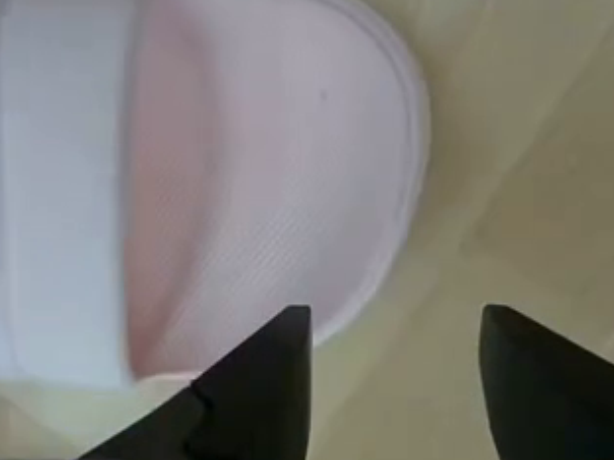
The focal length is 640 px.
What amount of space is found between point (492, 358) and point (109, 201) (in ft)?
0.255

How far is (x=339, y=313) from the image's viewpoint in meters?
0.159

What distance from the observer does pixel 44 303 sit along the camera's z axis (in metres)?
0.139

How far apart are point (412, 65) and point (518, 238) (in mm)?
51

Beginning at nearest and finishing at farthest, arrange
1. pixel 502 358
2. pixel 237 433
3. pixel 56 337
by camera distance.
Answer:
pixel 237 433 → pixel 502 358 → pixel 56 337

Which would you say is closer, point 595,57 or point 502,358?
point 502,358

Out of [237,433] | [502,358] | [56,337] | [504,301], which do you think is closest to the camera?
[237,433]

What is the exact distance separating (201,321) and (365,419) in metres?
0.056

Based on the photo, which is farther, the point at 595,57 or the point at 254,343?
the point at 595,57

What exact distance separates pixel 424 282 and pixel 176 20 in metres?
0.089

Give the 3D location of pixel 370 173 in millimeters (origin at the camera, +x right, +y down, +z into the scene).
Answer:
(15, -13, 149)

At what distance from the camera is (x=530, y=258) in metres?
0.159

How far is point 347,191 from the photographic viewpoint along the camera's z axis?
0.151 m

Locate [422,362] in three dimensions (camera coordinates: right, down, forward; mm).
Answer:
(31, 36, 173)

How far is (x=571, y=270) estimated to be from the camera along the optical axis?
0.158 m

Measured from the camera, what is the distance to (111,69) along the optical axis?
4.69 inches

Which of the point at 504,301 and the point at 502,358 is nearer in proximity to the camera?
the point at 502,358

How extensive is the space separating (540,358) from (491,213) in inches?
3.19

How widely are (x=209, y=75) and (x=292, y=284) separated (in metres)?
0.054

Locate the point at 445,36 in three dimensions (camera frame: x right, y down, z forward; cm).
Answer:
(3.3, -4.6, 15.0)

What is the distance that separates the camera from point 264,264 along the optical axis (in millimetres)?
158

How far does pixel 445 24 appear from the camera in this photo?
0.149 meters

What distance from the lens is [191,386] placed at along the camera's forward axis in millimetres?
73
